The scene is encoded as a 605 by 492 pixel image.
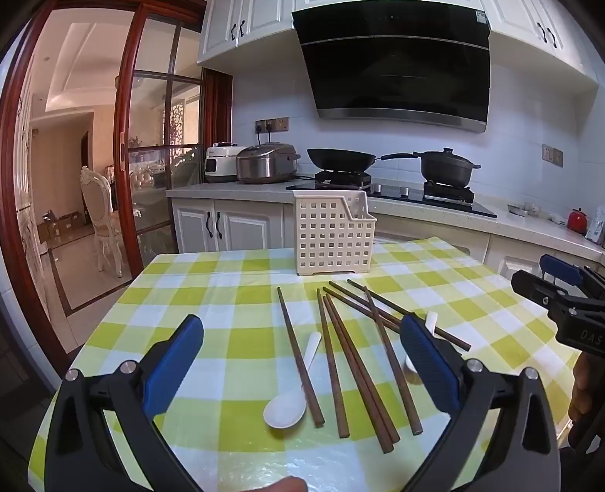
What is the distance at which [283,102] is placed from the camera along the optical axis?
52.20 inches

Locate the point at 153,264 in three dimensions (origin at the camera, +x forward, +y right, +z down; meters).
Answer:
(0.470, -0.343, 0.041)

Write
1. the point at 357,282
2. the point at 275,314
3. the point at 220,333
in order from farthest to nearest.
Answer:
the point at 357,282
the point at 275,314
the point at 220,333

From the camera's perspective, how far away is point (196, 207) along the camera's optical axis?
1114 millimetres

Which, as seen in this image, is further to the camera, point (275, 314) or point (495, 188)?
point (495, 188)

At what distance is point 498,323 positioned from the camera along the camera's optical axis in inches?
10.46

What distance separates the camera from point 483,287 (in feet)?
1.224

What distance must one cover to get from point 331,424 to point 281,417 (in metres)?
0.048

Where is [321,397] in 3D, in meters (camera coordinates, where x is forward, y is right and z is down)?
(0.194, 0.018, 0.145)

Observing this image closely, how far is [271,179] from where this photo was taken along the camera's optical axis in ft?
3.782

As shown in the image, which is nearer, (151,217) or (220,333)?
(220,333)

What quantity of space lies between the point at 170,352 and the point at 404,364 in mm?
245

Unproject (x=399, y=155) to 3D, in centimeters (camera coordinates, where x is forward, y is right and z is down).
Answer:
(95.5, 43.4, -40.9)

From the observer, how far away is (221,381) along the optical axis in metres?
0.207

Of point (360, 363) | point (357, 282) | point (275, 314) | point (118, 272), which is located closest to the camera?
point (360, 363)

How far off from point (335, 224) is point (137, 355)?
366 mm

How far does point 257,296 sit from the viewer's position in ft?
1.214

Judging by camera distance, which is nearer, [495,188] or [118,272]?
[495,188]

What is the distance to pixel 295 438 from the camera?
15.1 centimetres

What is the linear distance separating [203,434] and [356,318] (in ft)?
0.799

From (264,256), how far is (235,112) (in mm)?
1459

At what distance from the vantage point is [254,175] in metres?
1.130

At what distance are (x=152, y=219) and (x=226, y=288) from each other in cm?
122.7
